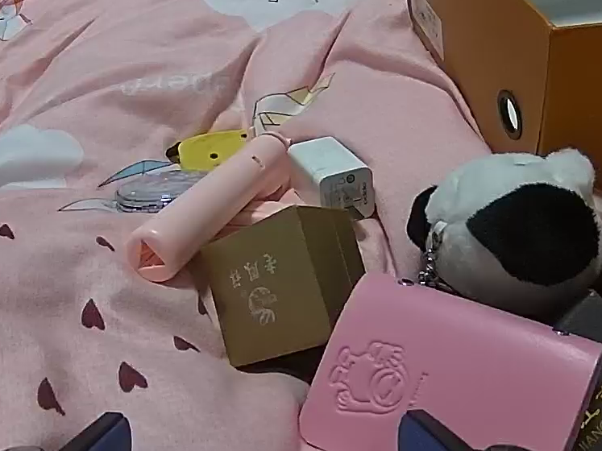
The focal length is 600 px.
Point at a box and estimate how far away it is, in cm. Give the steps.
Location: (280, 278)
Edges: (214, 302), (361, 260)
Span in the image = sqrt((361 - 214)^2 + (302 - 260)^2) = 153 px
Real span ≈ 7.1 cm
Depth = focal length * real span / span in the image = 600 * 7.1 / 153 = 27.8 cm
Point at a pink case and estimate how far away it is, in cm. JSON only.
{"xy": [496, 376], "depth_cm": 20.9}
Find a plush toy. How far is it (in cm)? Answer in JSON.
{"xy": [513, 231], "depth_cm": 22.4}
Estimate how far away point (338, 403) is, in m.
0.240
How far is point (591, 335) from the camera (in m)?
0.212
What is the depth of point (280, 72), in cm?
45.8
